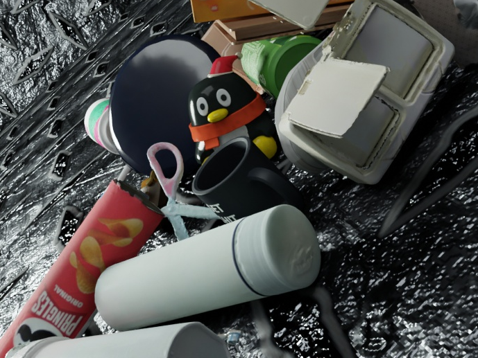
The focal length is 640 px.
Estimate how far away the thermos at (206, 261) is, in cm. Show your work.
Edge pixels: (94, 297), (318, 241)
Real size across the line of sight: about 20.3 cm
Size in the image = sqrt((318 - 94)^2 + (297 - 241)^2) = 231 px
Depth = focal length * real size / size in the image = 640 * 20.3 / 231 = 56.2 cm
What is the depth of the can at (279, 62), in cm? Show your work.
Edge pixels: (310, 35), (265, 92)
Real size across the line of sight: about 8.7 cm
Size in the image = sqrt((310 - 265)^2 + (92 - 35)^2) = 73 px
Depth = focal length * real size / size in the image = 640 * 8.7 / 73 = 76.3 cm
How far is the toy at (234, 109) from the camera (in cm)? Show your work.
Edge pixels: (217, 58), (273, 157)
Real size across the line of sight: about 13.1 cm
Size in the image = sqrt((273 - 217)^2 + (157 - 58)^2) = 114 px
Depth = focal length * real size / size in the image = 640 * 13.1 / 114 = 73.5 cm
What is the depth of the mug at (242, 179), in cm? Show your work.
Edge pixels: (231, 140), (304, 212)
Real size across the line of sight: about 9.3 cm
Size in the image = sqrt((304 - 231)^2 + (212 - 140)^2) = 103 px
Depth = focal length * real size / size in the image = 640 * 9.3 / 103 = 57.8 cm
